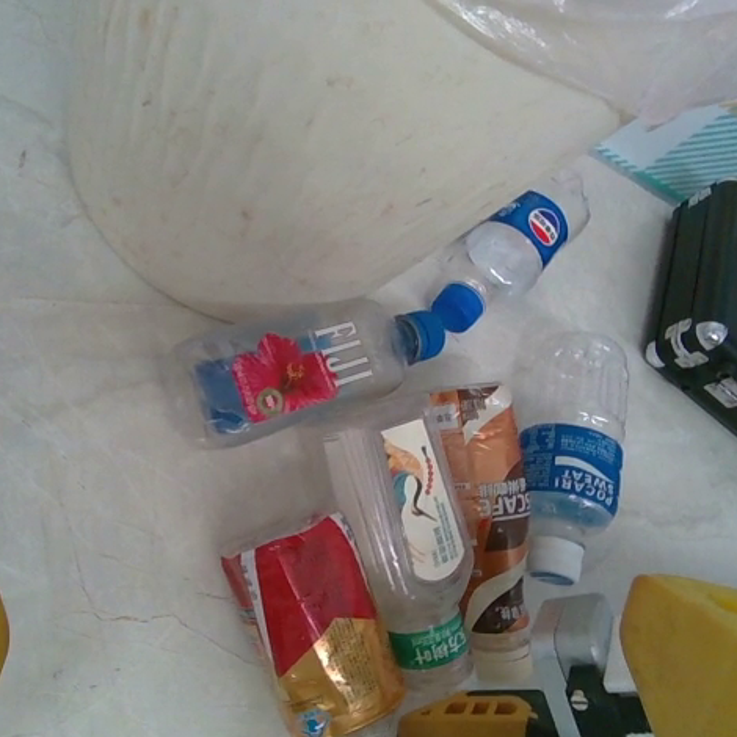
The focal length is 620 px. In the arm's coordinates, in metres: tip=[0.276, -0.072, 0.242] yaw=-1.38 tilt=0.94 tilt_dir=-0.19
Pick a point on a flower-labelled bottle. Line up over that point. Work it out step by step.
Flower-labelled bottle: at (248, 380)
Where the gripper would land: (83, 628)
Gap right in the image ≈ 0.053 m
Gap up in the image ≈ 0.109 m
Image right, in the arm's axes = (cos(yaw), sin(yaw)) = (cos(-1.38), sin(-1.38)) = (0.190, -0.982)
Image up, in the arm's axes = (-sin(yaw), cos(yaw)) = (0.982, 0.190)
Move = gap right × image right + gap up × image up = 0.053 × (0.190, -0.982) + 0.109 × (0.982, 0.190) = (0.117, -0.031) m
Goal = tip + move = (0.276, -0.072) + (0.117, -0.031) = (0.393, -0.103) m
Distance to move = √(0.117² + (-0.031)²) = 0.121 m
Lined up already (within 0.02 m)? 0.121 ≥ 0.02, so no
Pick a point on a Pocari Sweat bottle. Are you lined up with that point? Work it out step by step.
Pocari Sweat bottle: at (573, 383)
Where the gripper would land: (83, 628)
Gap right in the image ≈ 0.270 m
Gap up in the image ≈ 0.143 m
Image right, in the arm's axes = (cos(yaw), sin(yaw)) = (cos(-1.38), sin(-1.38)) = (0.190, -0.982)
Image up, in the arm's axes = (-sin(yaw), cos(yaw)) = (0.982, 0.190)
Move = gap right × image right + gap up × image up = 0.270 × (0.190, -0.982) + 0.143 × (0.982, 0.190) = (0.192, -0.238) m
Goal = tip + move = (0.276, -0.072) + (0.192, -0.238) = (0.468, -0.310) m
Distance to move = √(0.192² + (-0.238)²) = 0.306 m
Lined up (within 0.02 m)? 0.306 ≥ 0.02, so no
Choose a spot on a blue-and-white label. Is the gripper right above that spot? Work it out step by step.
Blue-and-white label: at (576, 461)
Where the gripper would land: (83, 628)
Gap right in the image ≈ 0.256 m
Gap up in the image ≈ 0.090 m
Image right, in the arm's axes = (cos(yaw), sin(yaw)) = (cos(-1.38), sin(-1.38)) = (0.190, -0.982)
Image up, in the arm's axes = (-sin(yaw), cos(yaw)) = (0.982, 0.190)
Move = gap right × image right + gap up × image up = 0.256 × (0.190, -0.982) + 0.090 × (0.982, 0.190) = (0.137, -0.234) m
Goal = tip + move = (0.276, -0.072) + (0.137, -0.234) = (0.413, -0.306) m
Distance to move = √(0.137² + (-0.234)²) = 0.271 m
Lined up (within 0.02 m)? 0.271 ≥ 0.02, so no
